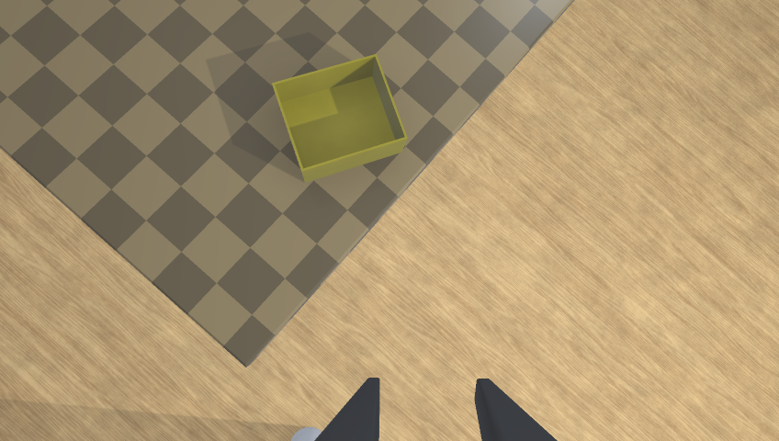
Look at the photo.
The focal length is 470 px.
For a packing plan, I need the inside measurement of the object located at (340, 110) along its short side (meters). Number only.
0.068
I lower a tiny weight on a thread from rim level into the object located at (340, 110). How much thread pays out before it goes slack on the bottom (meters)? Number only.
0.034
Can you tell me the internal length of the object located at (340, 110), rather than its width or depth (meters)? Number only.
0.080
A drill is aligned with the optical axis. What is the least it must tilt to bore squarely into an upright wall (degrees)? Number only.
79
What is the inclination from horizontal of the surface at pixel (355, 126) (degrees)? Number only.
0
